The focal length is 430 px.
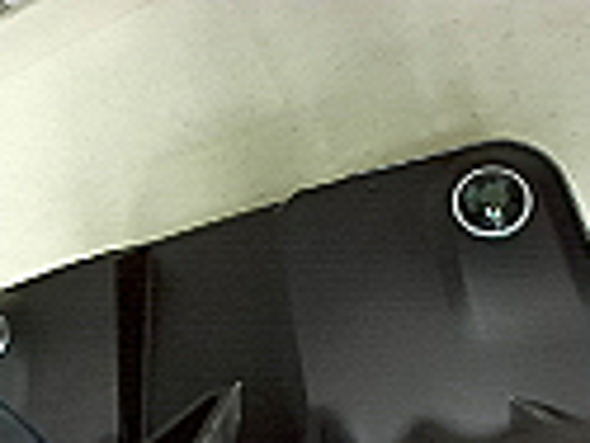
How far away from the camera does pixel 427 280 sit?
1.047ft

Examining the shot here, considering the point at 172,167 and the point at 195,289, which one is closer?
the point at 195,289

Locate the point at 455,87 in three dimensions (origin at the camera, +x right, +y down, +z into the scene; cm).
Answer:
(23.0, -19.4, 60.6)

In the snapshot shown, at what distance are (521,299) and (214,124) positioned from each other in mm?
585

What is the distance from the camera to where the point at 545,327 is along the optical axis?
0.287 meters

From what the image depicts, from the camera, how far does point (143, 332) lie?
451mm

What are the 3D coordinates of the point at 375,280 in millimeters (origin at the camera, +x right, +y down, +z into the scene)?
(63, 46, 332)

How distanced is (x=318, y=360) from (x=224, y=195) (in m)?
0.438

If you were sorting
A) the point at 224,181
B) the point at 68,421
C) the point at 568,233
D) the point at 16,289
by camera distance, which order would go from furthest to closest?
the point at 224,181, the point at 16,289, the point at 68,421, the point at 568,233

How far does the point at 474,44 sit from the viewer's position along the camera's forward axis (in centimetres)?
60.4

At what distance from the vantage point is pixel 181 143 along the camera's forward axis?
767 millimetres

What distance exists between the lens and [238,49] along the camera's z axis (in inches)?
29.44

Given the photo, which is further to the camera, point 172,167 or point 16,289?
point 172,167

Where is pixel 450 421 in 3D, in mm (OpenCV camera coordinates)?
(110, 142, 299)

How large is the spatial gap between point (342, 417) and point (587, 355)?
174 mm

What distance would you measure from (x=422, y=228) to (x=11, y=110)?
982 millimetres

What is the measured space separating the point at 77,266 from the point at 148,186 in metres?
0.332

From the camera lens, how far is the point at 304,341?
0.342 metres

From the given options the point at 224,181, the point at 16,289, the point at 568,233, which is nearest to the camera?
the point at 568,233

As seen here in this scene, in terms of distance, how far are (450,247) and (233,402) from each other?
22.3cm

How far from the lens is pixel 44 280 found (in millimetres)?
484

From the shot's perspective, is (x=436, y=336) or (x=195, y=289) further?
(x=195, y=289)

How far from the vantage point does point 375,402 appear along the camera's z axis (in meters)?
0.316
